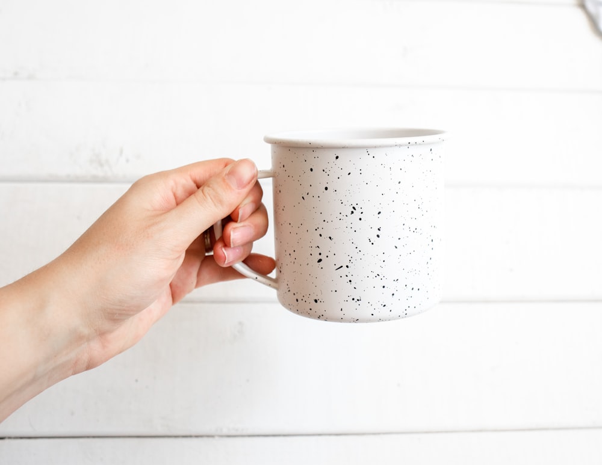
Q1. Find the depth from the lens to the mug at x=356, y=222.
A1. Approximately 38.1cm

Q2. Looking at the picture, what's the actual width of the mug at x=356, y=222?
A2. Approximately 8.5cm

